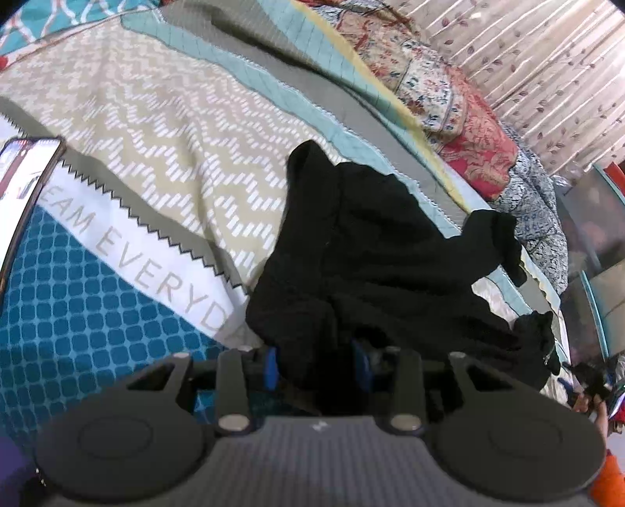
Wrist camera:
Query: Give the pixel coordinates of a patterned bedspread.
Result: (156, 137)
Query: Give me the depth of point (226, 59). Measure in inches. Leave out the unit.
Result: 14.3
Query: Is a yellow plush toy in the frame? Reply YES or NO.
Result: NO
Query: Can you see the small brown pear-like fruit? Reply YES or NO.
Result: NO
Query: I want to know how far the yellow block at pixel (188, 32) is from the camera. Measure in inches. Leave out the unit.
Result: can't see any yellow block
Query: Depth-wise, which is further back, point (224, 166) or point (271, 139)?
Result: point (271, 139)
